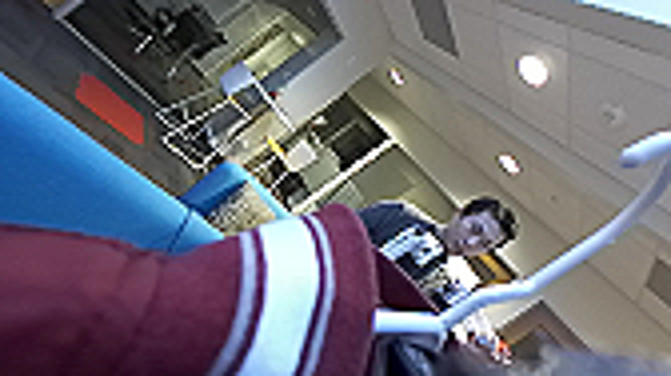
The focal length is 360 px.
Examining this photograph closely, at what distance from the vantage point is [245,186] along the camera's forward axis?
1.872m

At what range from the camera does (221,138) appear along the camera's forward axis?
3699mm

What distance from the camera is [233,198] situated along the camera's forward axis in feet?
5.968

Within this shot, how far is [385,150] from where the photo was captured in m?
4.808
